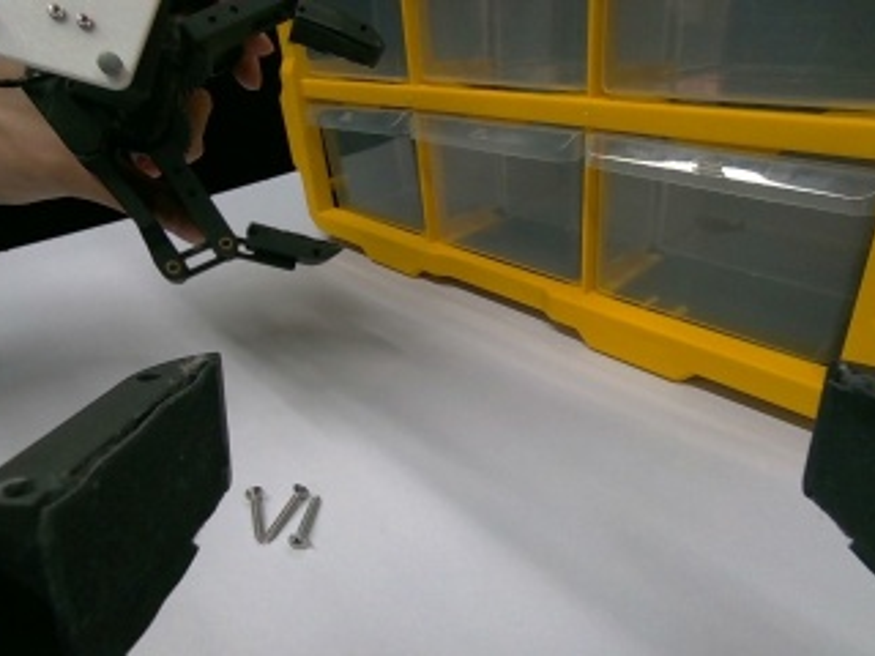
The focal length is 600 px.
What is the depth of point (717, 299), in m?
0.26
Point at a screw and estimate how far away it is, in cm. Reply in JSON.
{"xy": [296, 487], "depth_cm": 23.3}
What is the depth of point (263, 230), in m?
0.24
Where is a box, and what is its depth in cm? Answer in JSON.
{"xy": [736, 230], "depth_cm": 23.9}
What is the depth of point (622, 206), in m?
0.27
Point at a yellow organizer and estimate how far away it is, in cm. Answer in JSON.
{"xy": [660, 184], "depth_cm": 25.5}
